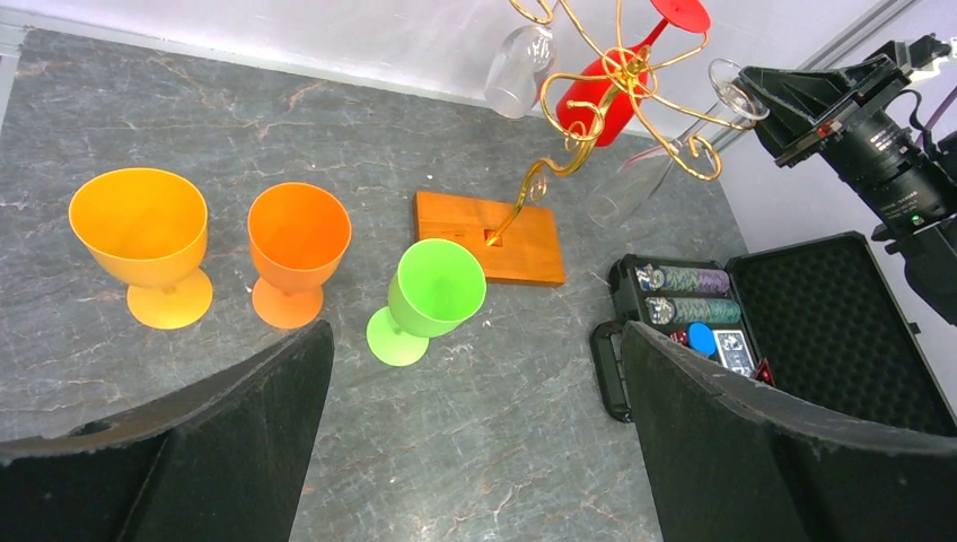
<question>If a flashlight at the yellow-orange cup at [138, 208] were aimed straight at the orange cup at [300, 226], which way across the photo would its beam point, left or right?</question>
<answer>Right.</answer>
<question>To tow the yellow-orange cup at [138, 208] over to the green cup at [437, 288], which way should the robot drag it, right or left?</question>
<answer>Right.</answer>
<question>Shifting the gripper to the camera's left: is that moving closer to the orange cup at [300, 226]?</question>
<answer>Yes.</answer>
